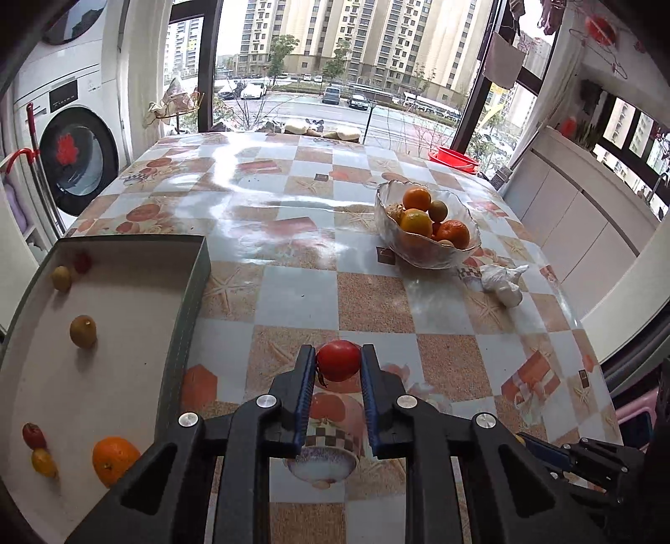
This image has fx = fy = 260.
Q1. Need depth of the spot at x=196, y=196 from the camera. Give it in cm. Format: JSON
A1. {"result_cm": 28.5}

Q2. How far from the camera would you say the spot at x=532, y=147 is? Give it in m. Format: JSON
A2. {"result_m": 1.218}

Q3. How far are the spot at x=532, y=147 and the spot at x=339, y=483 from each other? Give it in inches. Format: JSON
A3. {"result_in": 80.9}

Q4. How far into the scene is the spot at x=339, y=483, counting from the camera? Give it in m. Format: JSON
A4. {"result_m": 0.125}

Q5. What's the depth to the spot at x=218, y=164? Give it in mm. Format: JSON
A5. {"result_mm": 352}

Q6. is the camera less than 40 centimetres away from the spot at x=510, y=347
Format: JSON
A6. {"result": true}

